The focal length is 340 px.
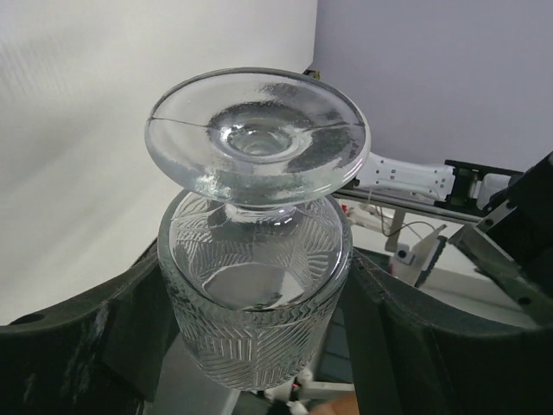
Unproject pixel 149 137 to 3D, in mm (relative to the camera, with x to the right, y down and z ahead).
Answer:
(-33, -19, 85)

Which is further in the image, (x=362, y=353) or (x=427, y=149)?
(x=427, y=149)

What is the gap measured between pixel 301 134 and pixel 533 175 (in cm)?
23.9

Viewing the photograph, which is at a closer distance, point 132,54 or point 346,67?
point 132,54

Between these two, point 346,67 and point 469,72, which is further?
point 346,67

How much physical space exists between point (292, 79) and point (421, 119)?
0.74 metres

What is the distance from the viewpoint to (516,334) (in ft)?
0.14

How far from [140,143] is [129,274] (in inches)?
7.46

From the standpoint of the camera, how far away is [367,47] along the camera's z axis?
0.72m

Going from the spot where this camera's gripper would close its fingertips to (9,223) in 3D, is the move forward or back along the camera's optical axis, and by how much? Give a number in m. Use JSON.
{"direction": "forward", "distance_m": 0.034}

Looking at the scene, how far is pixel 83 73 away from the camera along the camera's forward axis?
0.20 metres

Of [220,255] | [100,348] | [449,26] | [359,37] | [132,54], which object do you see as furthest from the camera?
[359,37]

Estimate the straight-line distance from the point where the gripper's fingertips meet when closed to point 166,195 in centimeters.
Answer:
20.3

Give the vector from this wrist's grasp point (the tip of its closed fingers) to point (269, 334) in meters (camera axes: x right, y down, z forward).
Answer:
(0.003, 0.019, -0.044)

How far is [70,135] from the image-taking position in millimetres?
206

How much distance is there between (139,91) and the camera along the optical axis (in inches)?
9.97

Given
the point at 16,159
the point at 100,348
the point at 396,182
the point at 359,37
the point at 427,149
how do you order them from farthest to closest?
the point at 427,149
the point at 359,37
the point at 396,182
the point at 16,159
the point at 100,348

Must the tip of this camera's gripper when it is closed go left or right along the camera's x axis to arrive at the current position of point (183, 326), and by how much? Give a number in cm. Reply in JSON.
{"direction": "left", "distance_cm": 2.6}

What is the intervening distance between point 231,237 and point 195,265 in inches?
0.54

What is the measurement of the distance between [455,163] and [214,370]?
59.0 cm

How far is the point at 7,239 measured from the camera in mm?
184

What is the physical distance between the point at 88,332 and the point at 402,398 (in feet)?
0.22

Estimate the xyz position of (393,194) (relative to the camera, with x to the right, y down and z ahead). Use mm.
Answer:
(288, -44, 846)

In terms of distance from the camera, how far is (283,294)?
9.9cm

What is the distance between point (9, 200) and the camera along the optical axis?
0.592ft

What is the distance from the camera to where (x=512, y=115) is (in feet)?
2.19

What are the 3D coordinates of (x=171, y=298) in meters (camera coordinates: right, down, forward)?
(-0.035, 0.029, 0.111)
